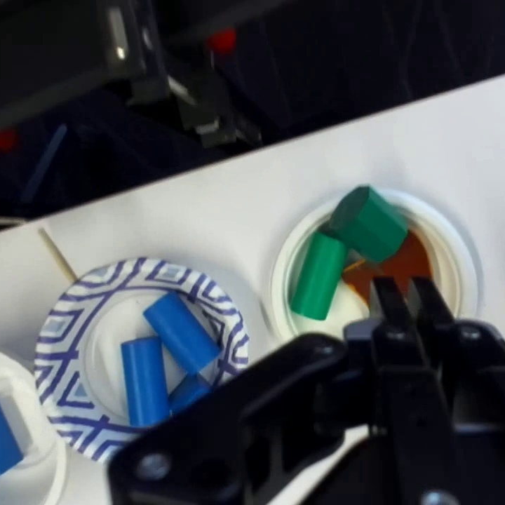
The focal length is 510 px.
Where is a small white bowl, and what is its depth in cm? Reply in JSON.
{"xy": [454, 265], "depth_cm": 37.9}
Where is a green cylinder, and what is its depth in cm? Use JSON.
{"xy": [327, 251], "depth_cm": 37.2}
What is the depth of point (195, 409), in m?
0.098
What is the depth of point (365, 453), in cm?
9.0
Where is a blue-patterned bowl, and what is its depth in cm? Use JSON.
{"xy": [96, 320], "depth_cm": 39.1}
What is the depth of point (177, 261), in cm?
41.5
